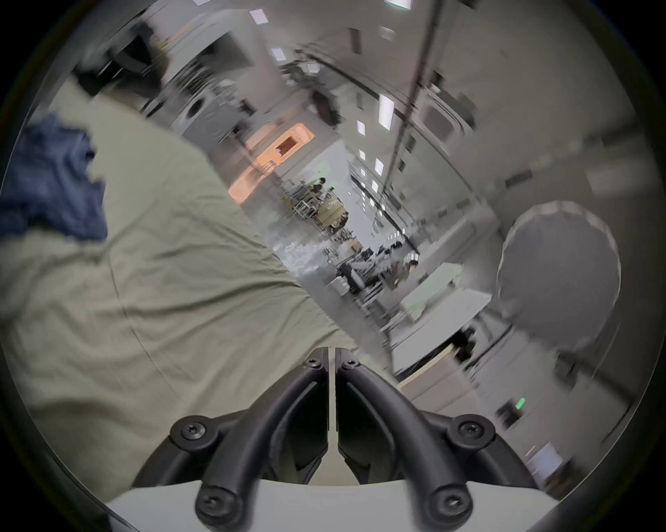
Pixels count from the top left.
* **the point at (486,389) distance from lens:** 390.4 cm.
